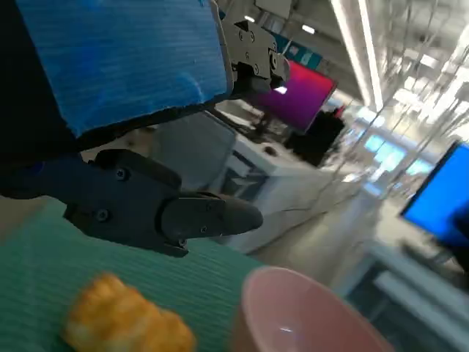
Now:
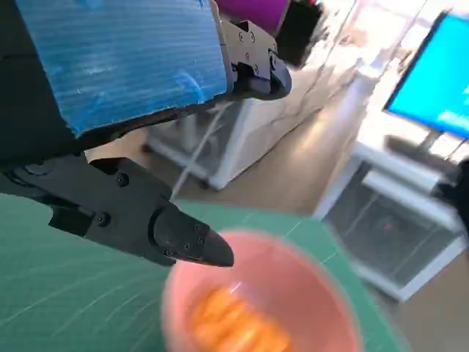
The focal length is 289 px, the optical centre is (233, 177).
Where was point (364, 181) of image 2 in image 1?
[375, 282]
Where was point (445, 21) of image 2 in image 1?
[458, 150]
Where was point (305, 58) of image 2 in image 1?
[325, 160]
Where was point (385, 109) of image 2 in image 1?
[400, 215]
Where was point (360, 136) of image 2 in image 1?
[376, 236]
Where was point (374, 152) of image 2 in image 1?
[390, 253]
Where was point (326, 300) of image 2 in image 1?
out of view
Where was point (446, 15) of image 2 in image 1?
[459, 145]
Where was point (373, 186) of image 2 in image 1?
[384, 289]
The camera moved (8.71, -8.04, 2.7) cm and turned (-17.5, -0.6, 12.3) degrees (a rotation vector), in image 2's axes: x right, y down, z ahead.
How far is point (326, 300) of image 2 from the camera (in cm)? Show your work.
Match in image 1: out of view, so can't triangulate
Depth by eye ≈ 32.9 cm
